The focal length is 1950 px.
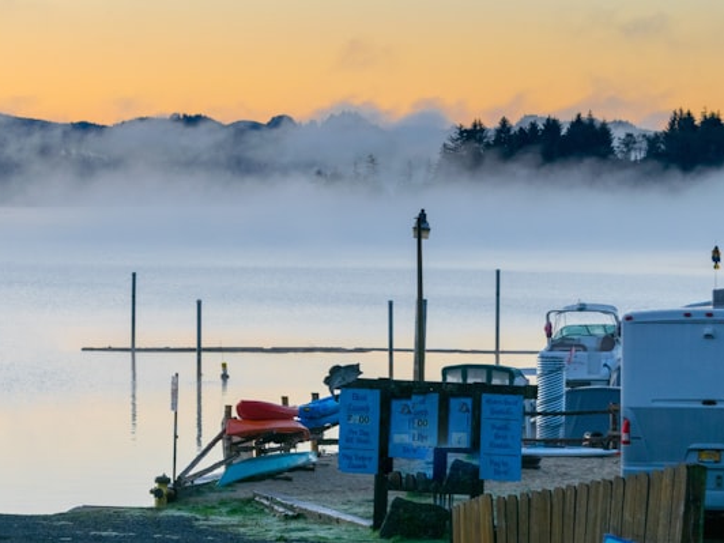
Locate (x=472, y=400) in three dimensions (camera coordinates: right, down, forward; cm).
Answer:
(128, 149, 2242)

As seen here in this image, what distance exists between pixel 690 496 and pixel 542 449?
1944cm

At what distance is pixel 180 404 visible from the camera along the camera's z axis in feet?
221

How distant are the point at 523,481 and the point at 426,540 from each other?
6930mm

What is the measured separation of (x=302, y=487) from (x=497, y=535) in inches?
572

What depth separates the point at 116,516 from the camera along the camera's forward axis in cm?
2541

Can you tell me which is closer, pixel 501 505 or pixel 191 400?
pixel 501 505

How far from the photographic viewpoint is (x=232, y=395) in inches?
2753

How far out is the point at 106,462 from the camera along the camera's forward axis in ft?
169

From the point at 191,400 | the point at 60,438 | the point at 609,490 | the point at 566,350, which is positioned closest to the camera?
the point at 609,490

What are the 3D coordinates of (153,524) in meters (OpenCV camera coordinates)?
(-2.52, 3.05, 23.39)

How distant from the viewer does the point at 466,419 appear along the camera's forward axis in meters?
22.4

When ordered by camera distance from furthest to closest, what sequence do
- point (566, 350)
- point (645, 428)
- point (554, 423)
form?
point (566, 350)
point (554, 423)
point (645, 428)

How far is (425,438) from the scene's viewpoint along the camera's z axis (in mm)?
22502

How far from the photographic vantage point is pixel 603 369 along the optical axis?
44.6 meters

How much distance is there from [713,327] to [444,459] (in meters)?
3.48

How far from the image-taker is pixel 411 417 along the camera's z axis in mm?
22562

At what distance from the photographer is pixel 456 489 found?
22306mm

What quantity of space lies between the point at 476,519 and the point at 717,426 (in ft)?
21.7

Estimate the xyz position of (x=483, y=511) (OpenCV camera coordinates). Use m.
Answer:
(0.94, 1.85, 15.04)

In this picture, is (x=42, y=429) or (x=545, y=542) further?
(x=42, y=429)

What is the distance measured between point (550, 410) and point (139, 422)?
2724cm
